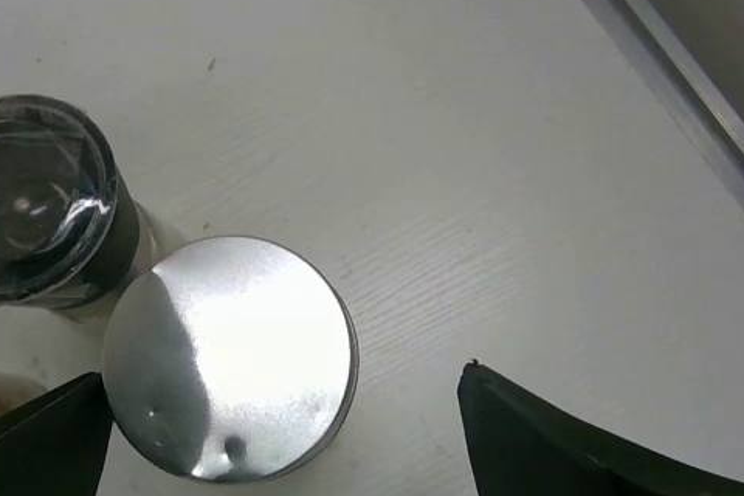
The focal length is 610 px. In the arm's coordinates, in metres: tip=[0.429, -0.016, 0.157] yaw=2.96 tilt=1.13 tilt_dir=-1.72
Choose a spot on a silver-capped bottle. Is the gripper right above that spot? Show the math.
Silver-capped bottle: at (228, 357)
Where the gripper would land: (284, 383)
Error right in the image: about -0.009 m
Error up in the image: about 0.002 m
Image right, in the arm's axes = (cos(yaw), sin(yaw)) = (cos(2.96), sin(2.96)) = (-0.984, 0.181)
Image up, in the arm's axes = (-sin(yaw), cos(yaw)) = (-0.181, -0.984)
Move = error right * image right + error up * image up = -0.009 * (-0.984, 0.181) + 0.002 * (-0.181, -0.984) = (0.008, -0.004) m
Goal = tip + move = (0.429, -0.016) + (0.008, -0.004) = (0.437, -0.020) m
Length of the move = sqrt(0.008^2 + (-0.004)^2) = 0.009 m
Lined up (within 0.02 m)? 0.009 < 0.02, so yes
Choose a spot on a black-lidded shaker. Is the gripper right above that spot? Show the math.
Black-lidded shaker: at (16, 199)
Where the gripper would land: (284, 383)
Error right in the image: about -0.076 m
Error up in the image: about 0.055 m
Image right, in the arm's axes = (cos(yaw), sin(yaw)) = (cos(2.96), sin(2.96)) = (-0.984, 0.181)
Image up, in the arm's axes = (-sin(yaw), cos(yaw)) = (-0.181, -0.984)
Move = error right * image right + error up * image up = -0.076 * (-0.984, 0.181) + 0.055 * (-0.181, -0.984) = (0.065, -0.068) m
Goal = tip + move = (0.429, -0.016) + (0.065, -0.068) = (0.494, -0.084) m
Length of the move = sqrt(0.065^2 + (-0.068)^2) = 0.094 m
Lined up (within 0.02 m)? 0.094 >= 0.02, so no
